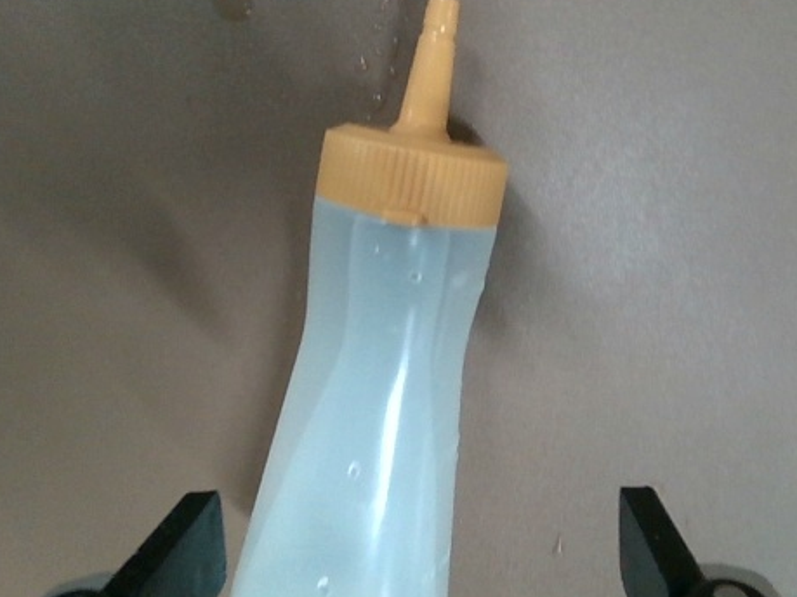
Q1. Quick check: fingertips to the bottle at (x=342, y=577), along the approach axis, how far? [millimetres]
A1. 15 mm

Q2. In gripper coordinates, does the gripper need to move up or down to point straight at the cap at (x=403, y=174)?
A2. up

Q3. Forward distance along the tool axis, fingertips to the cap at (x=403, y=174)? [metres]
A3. 0.013 m

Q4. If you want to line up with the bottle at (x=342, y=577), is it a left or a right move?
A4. left

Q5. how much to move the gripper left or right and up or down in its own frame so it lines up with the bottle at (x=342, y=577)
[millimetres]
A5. 23 mm left, 30 mm down

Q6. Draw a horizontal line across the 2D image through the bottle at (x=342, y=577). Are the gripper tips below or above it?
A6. above

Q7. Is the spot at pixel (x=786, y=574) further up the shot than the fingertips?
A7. no

